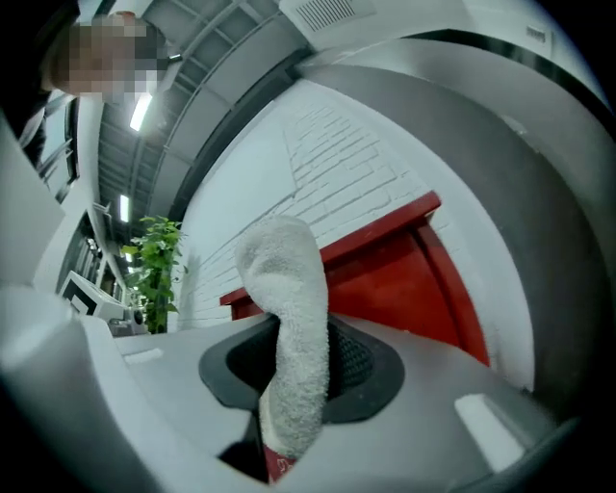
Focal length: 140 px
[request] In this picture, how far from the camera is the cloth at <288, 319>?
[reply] approx. 76 millimetres
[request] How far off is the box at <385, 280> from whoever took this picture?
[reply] approx. 122 millimetres
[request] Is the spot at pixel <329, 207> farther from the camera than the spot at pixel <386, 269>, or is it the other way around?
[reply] the spot at pixel <329, 207>
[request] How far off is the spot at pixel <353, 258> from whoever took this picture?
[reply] approx. 146 millimetres
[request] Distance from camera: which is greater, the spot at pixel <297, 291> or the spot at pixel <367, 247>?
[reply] the spot at pixel <367, 247>
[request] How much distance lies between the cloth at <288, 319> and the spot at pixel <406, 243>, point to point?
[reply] approx. 120 millimetres
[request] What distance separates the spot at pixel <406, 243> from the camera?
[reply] approx. 120 millimetres
